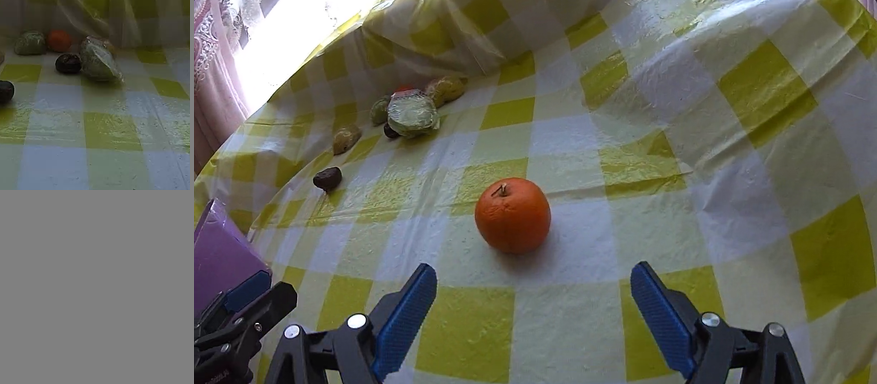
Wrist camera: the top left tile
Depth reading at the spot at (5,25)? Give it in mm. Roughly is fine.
376 mm.
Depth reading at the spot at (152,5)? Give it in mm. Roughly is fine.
407 mm.
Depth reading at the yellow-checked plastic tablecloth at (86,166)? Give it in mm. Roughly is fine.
182 mm.
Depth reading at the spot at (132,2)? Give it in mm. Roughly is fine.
402 mm.
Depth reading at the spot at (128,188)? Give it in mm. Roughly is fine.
169 mm.
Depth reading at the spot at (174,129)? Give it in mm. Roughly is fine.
249 mm.
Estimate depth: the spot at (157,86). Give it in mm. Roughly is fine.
335 mm.
